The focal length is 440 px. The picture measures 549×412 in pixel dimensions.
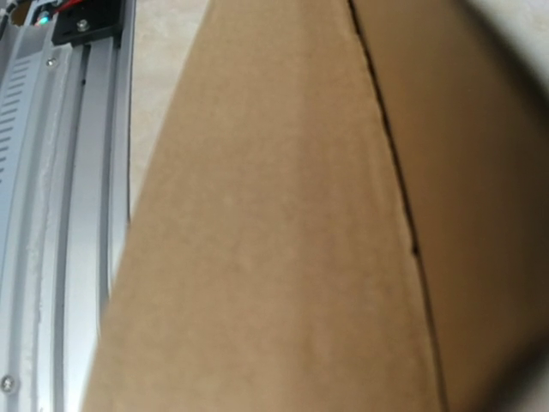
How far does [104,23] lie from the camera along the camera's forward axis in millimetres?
371

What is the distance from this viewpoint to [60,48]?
37.3cm

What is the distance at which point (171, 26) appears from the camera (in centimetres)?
37.3

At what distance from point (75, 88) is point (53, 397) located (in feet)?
0.803

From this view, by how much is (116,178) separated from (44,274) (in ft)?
0.261

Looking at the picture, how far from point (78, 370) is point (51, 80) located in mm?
254

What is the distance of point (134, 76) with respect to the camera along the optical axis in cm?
34.1

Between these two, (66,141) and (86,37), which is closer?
(66,141)

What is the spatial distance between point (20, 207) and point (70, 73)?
136mm

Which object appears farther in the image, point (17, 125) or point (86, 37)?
point (86, 37)

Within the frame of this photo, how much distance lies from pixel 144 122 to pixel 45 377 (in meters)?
0.186

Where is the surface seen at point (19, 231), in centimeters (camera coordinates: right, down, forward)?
(-17.1, 1.7, 27.3)

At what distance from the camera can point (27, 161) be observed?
0.305m

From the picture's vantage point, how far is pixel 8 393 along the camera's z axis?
216 mm

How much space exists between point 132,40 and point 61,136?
0.116 metres

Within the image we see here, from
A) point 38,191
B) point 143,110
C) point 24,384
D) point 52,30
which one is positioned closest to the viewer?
point 24,384

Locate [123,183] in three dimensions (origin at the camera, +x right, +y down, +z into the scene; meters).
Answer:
(-0.099, -0.016, 0.286)

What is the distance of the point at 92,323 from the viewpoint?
237 mm

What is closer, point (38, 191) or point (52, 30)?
point (38, 191)

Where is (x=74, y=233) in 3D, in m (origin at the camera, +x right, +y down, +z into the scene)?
(-0.127, 0.018, 0.268)

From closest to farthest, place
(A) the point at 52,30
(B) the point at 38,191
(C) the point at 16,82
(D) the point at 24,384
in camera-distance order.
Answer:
(D) the point at 24,384 < (B) the point at 38,191 < (C) the point at 16,82 < (A) the point at 52,30

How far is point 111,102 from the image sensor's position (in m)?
0.331

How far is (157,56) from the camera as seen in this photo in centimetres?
35.2
